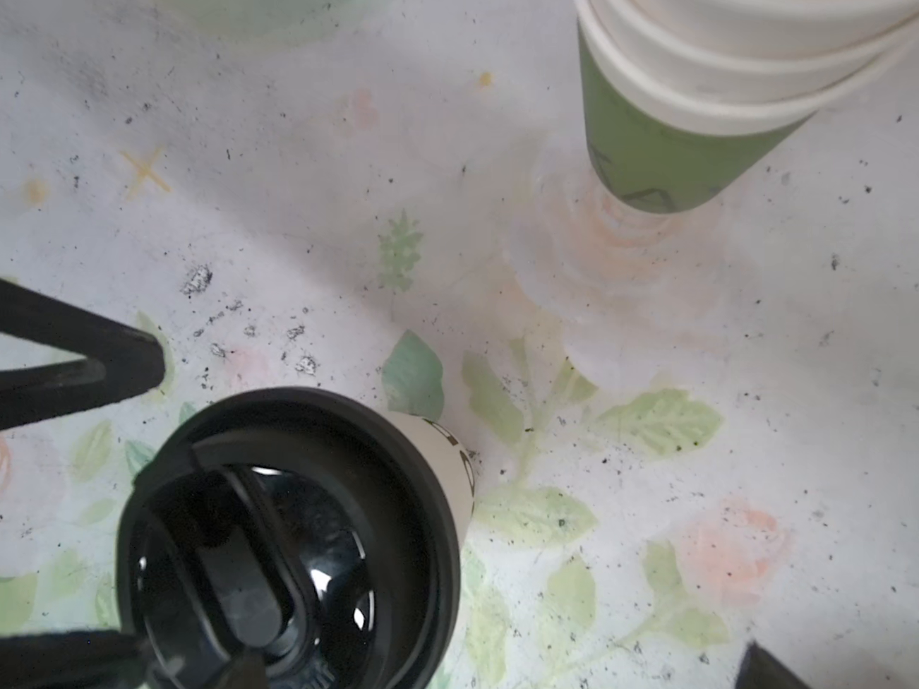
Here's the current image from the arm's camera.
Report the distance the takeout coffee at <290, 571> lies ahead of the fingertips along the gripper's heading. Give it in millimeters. 18 millimeters
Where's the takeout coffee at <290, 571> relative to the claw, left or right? left
